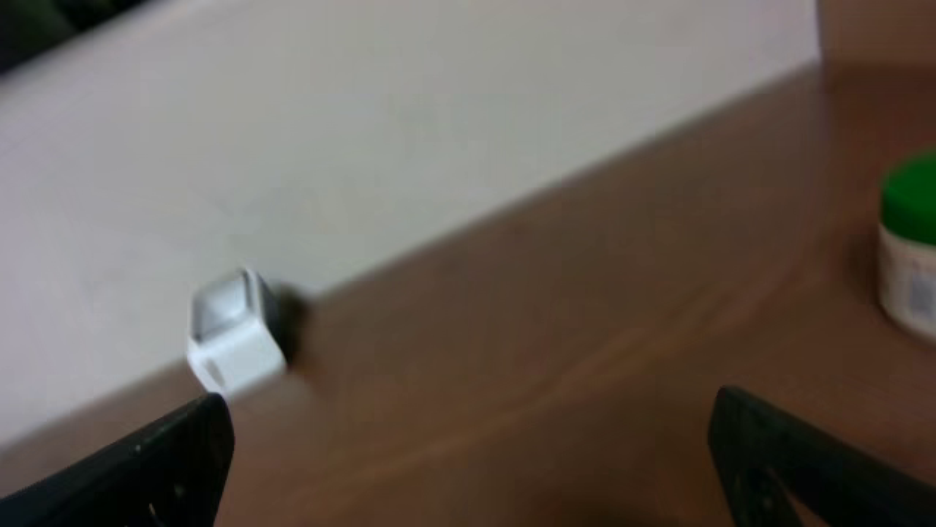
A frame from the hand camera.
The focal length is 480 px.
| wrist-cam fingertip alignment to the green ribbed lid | 7 in to the right; 1 in up |
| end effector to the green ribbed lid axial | 5 in |
